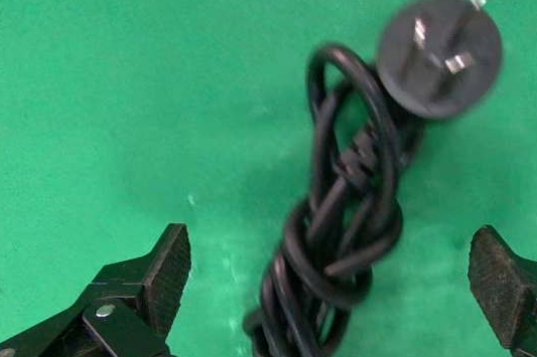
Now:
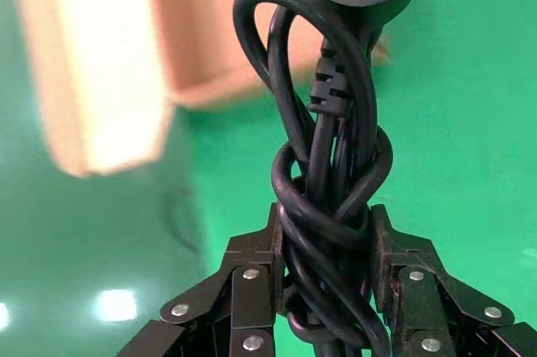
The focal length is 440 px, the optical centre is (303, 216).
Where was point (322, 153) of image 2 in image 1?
moved
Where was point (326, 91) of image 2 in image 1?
moved
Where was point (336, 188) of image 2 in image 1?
moved
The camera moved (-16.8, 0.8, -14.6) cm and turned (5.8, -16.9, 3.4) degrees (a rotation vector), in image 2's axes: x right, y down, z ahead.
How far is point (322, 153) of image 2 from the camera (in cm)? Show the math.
Match in image 1: it moved, so can't triangulate
Depth ≈ 13.7 cm
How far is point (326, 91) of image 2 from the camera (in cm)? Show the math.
Match in image 1: it moved, so can't triangulate
Depth ≈ 13.2 cm
